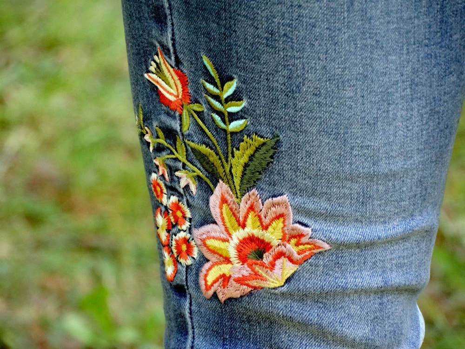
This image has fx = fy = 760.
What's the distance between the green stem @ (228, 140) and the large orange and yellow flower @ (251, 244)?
I'd say 6.0 centimetres.
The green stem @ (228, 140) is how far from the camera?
40.6 centimetres or so.
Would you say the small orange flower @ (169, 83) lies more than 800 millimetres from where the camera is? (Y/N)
N
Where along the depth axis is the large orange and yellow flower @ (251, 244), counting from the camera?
I'd estimate 42.3 centimetres.
